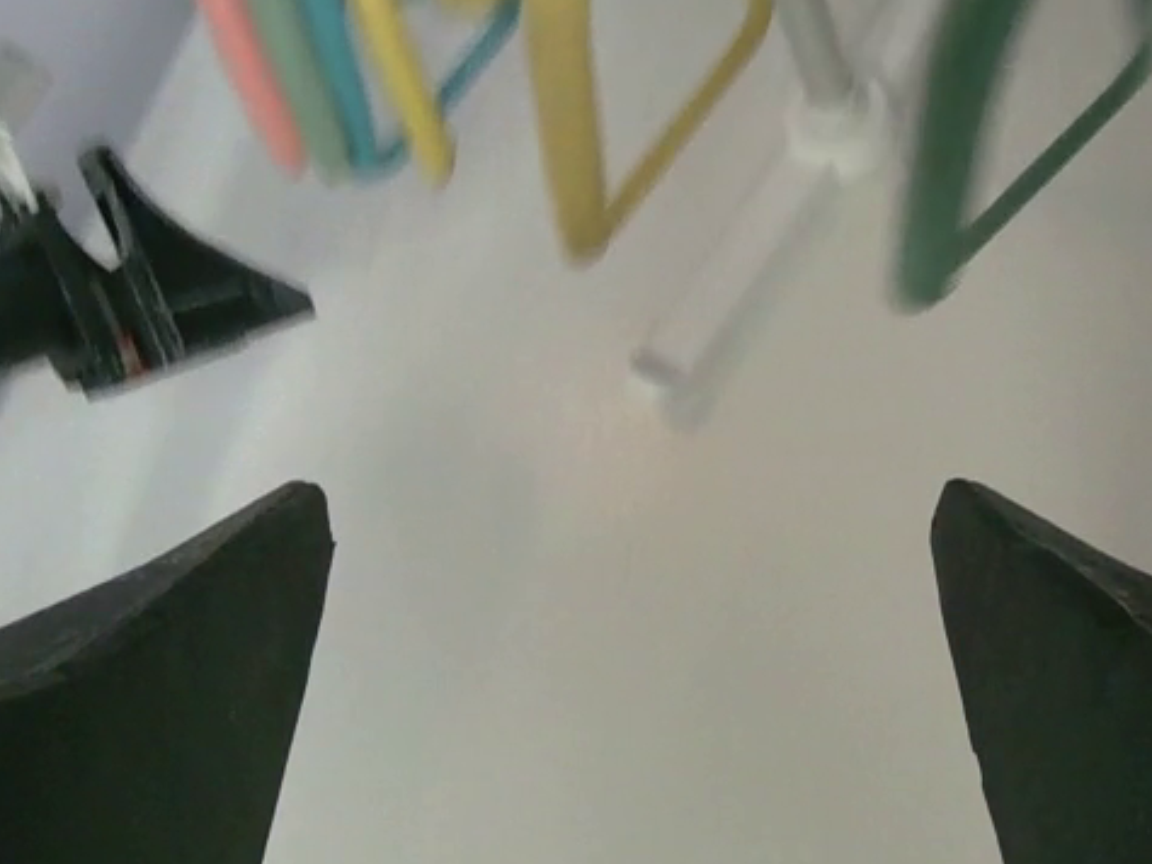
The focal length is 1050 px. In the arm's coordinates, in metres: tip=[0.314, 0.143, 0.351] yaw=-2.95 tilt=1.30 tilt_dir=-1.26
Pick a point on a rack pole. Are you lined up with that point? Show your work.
Rack pole: at (825, 69)
Where the gripper would land, going straight down: (942, 697)
Error right in the picture ≈ -0.019 m
Error up in the picture ≈ 0.292 m
Picture right, in the arm's axes = (cos(yaw), sin(yaw)) = (cos(-2.95), sin(-2.95)) = (-0.982, -0.190)
Picture up, in the arm's axes = (-sin(yaw), cos(yaw)) = (0.190, -0.982)
Move = error right × picture right + error up × picture up = -0.019 × (-0.982, -0.190) + 0.292 × (0.190, -0.982) = (0.074, -0.283) m
New position = tip + move = (0.314, 0.143) + (0.074, -0.283) = (0.388, -0.140) m
Distance to move = √(0.074² + (-0.283)²) = 0.293 m
Lined up (within 0.02 m)? 0.293 ≥ 0.02, so no
